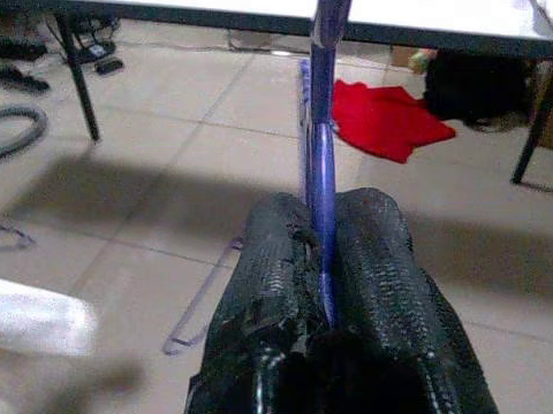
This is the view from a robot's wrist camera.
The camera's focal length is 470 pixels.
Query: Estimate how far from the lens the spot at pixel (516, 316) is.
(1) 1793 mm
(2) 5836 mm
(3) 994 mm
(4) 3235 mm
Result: 3
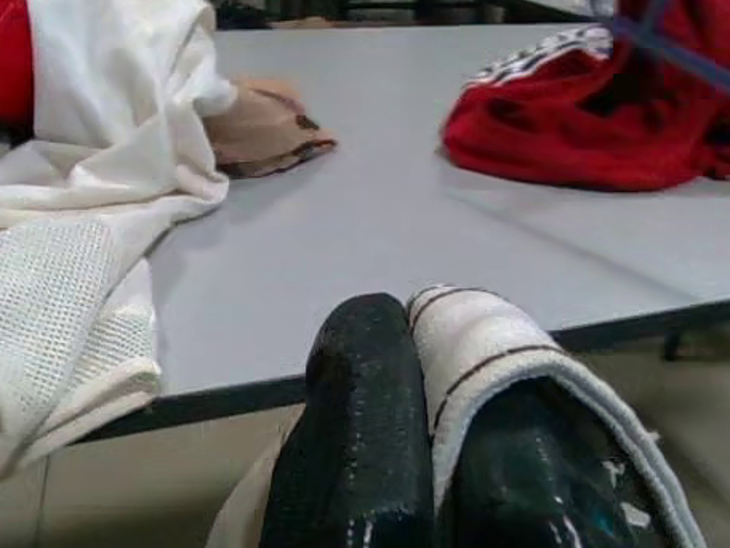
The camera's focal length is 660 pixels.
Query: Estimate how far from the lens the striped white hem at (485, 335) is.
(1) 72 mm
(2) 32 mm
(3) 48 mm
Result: 1
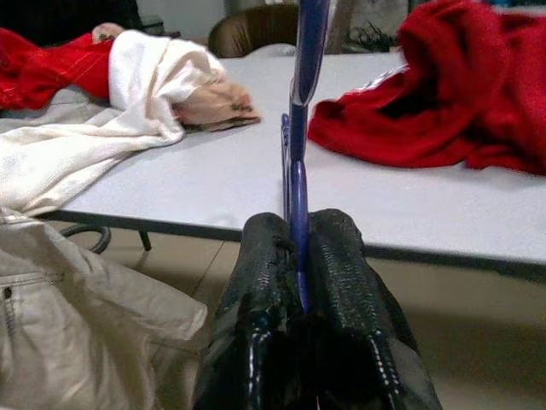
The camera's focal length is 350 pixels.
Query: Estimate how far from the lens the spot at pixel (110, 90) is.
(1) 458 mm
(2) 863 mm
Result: 1
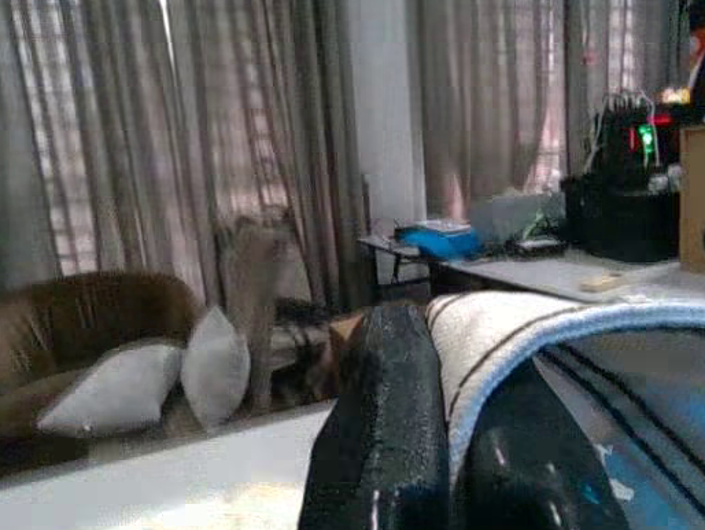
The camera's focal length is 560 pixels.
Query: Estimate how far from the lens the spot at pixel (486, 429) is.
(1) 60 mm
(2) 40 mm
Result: 1
